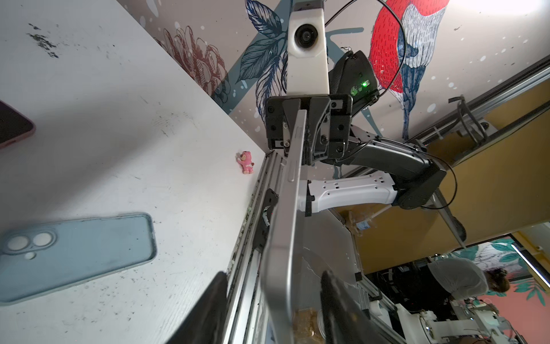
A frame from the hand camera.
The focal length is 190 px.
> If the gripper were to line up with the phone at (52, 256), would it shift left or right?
left
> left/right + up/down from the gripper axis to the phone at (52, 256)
left by 10.3 inches, then down by 4.0 inches
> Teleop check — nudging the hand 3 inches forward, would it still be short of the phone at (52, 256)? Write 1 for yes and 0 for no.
1
